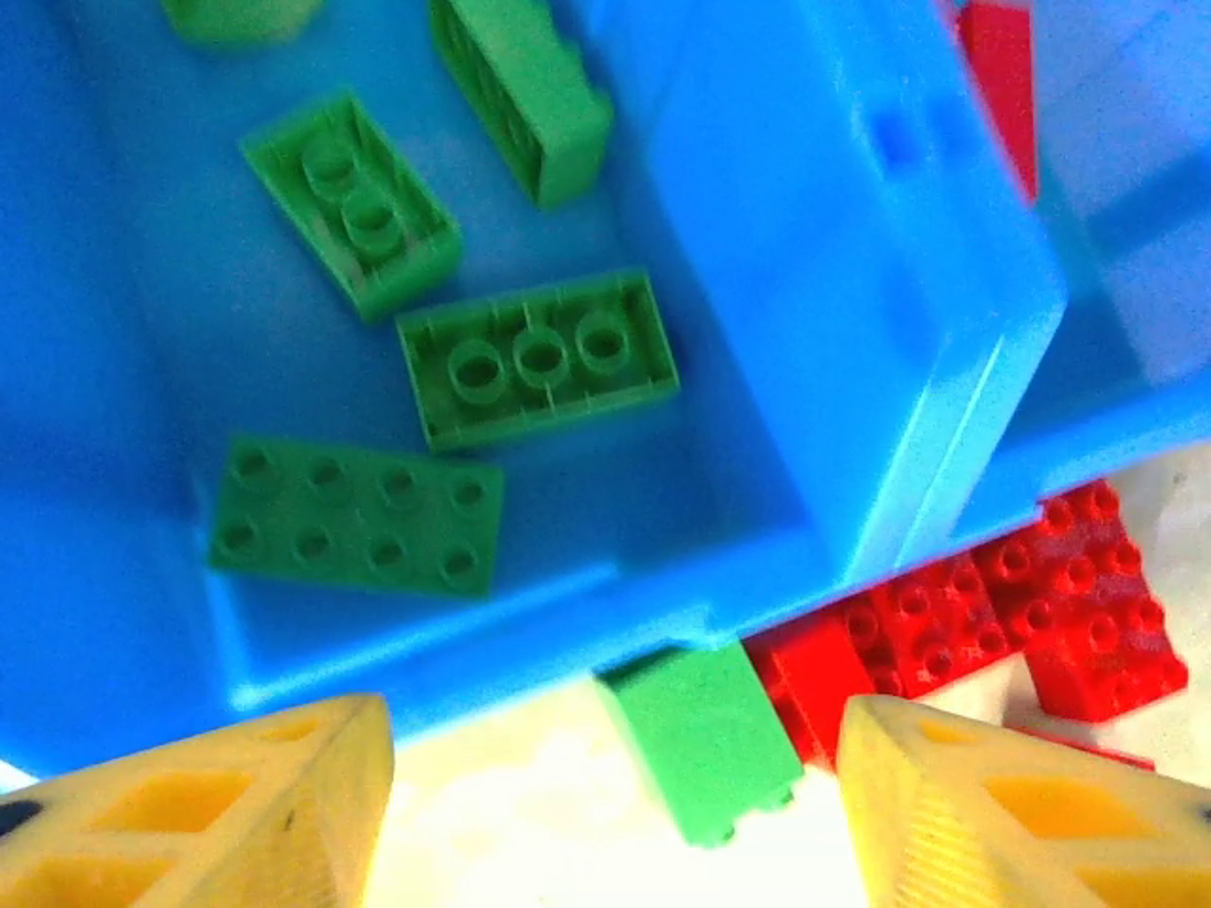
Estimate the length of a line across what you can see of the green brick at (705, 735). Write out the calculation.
Real span: about 3.1 cm
Edge pixels: (647, 767), (769, 702)
Apparent span = sqrt((769 - 647)^2 + (767 - 702)^2) = 138 px
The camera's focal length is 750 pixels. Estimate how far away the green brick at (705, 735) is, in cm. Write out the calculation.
Distance = focal length * real span / apparent span = 750 * 3.1 / 138 = 16.8 cm
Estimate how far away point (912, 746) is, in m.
0.075
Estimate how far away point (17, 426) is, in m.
0.114
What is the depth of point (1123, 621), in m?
0.200
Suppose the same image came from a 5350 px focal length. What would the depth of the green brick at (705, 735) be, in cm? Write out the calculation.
Distance = focal length * real span / apparent span = 5350 * 3.1 / 138 = 120.2 cm
